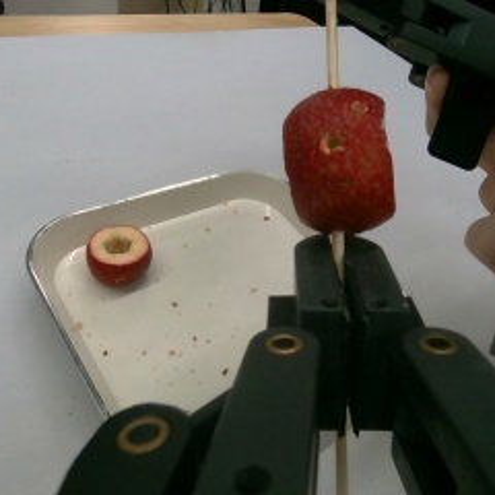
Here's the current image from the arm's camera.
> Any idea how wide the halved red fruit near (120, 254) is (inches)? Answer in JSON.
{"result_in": 1.1}
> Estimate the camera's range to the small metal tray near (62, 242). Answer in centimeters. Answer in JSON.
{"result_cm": 21.6}
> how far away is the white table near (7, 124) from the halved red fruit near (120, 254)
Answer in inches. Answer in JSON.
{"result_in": 6.0}
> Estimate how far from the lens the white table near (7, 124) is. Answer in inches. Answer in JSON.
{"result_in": 11.2}
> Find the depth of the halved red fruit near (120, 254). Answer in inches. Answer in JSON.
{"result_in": 8.1}
